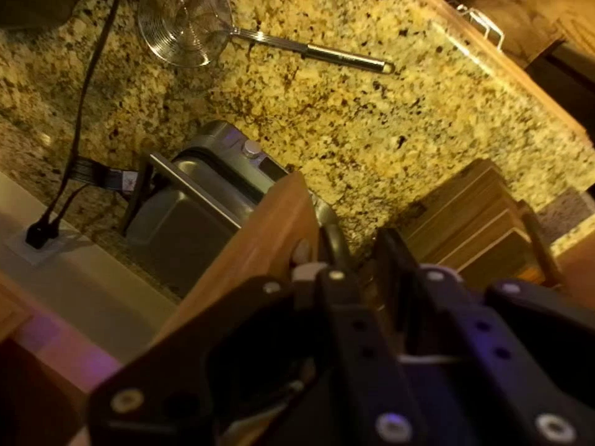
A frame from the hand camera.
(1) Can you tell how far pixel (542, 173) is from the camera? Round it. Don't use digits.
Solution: twenty-eight inches
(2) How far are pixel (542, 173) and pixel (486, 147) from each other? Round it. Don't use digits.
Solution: four inches
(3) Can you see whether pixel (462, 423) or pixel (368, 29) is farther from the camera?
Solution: pixel (368, 29)
